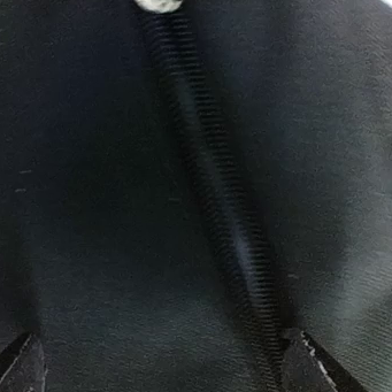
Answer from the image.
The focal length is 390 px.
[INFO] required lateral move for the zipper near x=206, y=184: Right
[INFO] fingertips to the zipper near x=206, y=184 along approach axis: 32 mm
